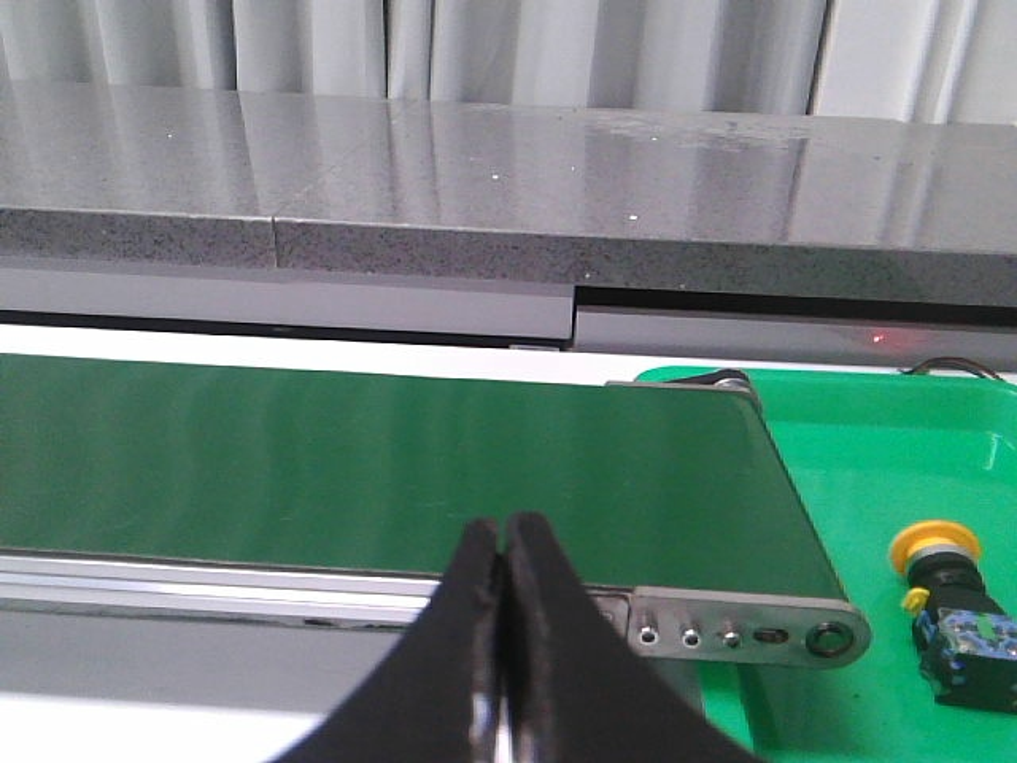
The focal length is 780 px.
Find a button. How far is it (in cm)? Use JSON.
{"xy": [954, 596], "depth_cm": 32.7}
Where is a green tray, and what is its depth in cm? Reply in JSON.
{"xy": [825, 429], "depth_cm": 50.1}
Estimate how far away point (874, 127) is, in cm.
100.6
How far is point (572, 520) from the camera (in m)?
0.304
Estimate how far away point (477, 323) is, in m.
0.599
